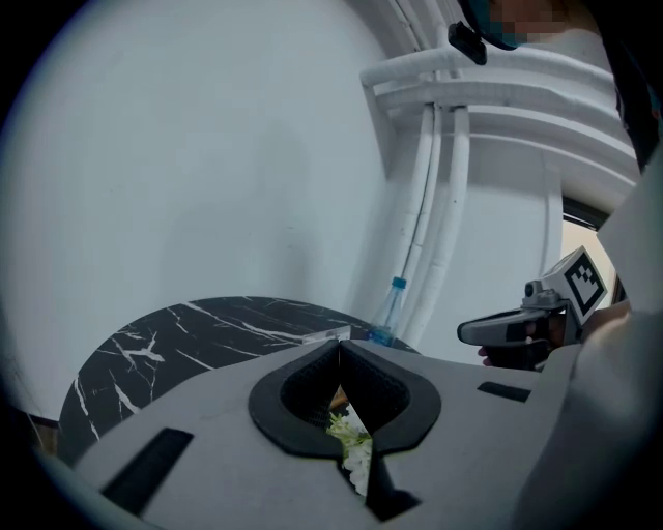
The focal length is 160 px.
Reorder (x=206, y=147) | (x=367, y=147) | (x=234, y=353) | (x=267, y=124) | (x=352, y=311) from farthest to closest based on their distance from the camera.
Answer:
(x=352, y=311), (x=367, y=147), (x=267, y=124), (x=206, y=147), (x=234, y=353)

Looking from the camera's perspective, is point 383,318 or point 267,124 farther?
point 267,124

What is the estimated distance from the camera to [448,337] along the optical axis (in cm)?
70.8

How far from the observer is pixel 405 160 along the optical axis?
94.0 centimetres

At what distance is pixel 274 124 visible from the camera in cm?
42.1

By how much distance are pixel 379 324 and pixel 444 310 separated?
2.170ft

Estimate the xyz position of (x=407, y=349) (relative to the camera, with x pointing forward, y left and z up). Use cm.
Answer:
(45.0, -24.1, -28.2)

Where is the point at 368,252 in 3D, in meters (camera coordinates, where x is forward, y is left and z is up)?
(1.038, -0.229, 0.080)

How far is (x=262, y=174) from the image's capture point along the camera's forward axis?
0.462 meters

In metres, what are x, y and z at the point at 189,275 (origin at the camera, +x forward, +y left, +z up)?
(0.374, 0.440, -0.037)

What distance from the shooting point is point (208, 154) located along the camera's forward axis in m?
0.324

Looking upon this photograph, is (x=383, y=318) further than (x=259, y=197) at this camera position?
No

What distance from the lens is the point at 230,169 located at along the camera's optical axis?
1.263ft

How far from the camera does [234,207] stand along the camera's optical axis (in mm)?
432

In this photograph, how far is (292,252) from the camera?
63.7 centimetres

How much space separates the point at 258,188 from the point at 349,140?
55.4 centimetres

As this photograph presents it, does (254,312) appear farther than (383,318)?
Yes

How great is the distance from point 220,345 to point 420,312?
2.370 ft

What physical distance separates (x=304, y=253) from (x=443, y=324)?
0.833 meters

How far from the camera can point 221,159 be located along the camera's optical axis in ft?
1.166

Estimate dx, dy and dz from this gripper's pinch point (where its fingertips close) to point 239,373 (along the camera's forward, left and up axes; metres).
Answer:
(-0.053, 0.051, 0.003)

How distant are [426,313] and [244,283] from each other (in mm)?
752

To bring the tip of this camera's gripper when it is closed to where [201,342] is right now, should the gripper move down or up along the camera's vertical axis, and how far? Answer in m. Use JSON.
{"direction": "down", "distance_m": 0.115}

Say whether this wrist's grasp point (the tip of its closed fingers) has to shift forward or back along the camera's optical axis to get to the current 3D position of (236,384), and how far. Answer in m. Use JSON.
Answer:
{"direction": "back", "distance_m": 0.062}

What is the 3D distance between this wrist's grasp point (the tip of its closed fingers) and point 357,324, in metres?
0.493

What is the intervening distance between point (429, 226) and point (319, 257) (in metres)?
0.554

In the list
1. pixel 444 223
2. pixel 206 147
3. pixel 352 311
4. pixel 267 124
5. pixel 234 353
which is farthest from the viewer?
pixel 352 311
